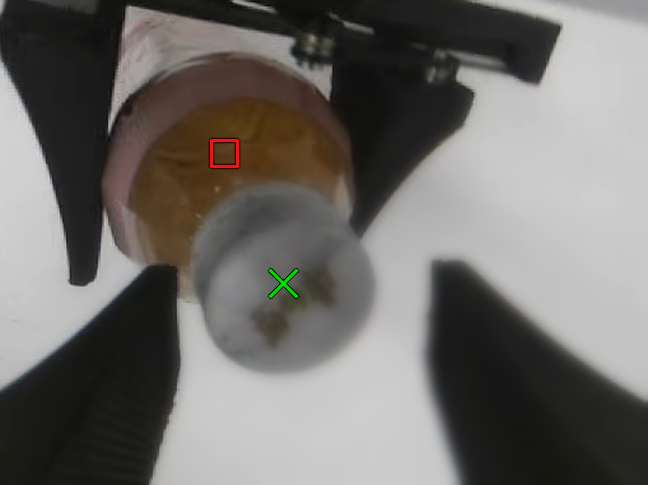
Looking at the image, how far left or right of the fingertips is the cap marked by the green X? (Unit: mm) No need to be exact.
4 millimetres to the left.
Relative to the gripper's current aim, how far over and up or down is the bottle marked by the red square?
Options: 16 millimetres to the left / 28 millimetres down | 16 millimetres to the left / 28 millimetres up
16 millimetres to the left / 28 millimetres up
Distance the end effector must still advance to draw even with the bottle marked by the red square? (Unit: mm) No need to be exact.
12 millimetres.
